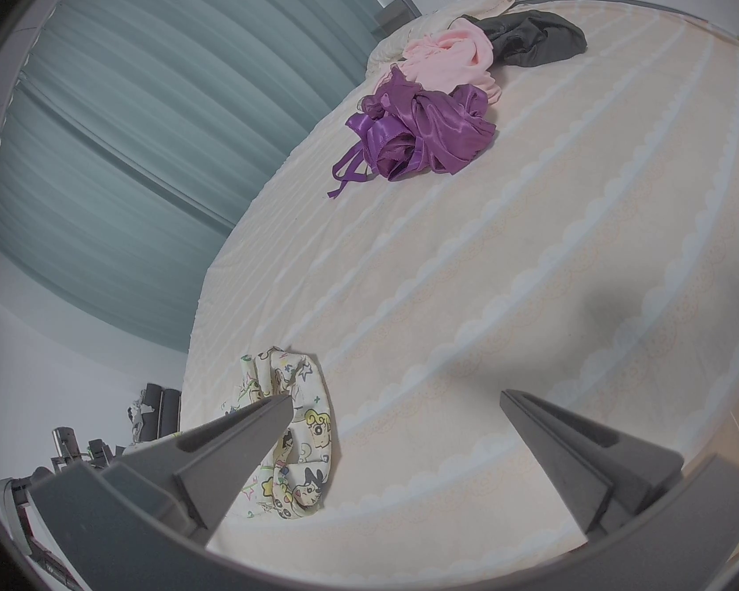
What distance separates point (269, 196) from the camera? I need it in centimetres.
87.2 centimeters
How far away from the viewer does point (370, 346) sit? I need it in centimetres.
22.6 centimeters
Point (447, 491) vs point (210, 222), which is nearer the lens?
point (447, 491)
